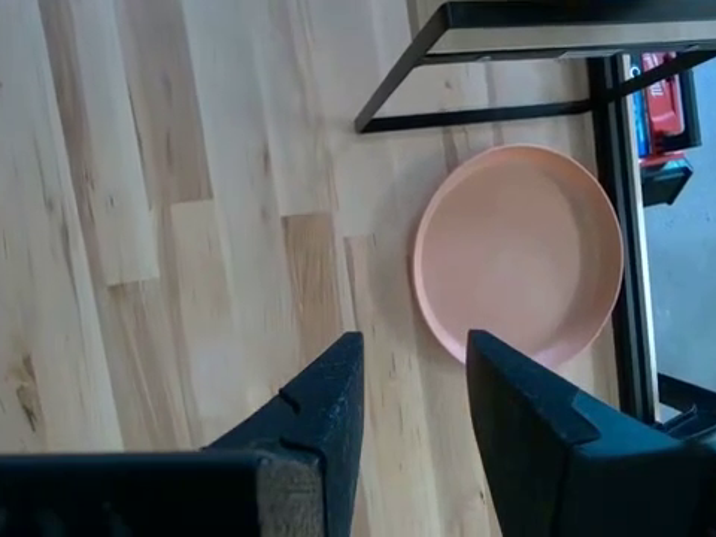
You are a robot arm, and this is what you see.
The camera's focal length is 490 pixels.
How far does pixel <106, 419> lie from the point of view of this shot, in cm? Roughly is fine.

Approx. 34 cm.

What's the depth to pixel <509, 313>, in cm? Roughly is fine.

Approx. 40 cm.

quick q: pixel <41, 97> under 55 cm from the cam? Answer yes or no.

Yes.

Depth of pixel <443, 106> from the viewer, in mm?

Approx. 381 mm.

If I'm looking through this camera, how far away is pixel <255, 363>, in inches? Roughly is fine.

Approx. 14 in.

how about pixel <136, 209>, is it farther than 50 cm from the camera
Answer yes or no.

No.

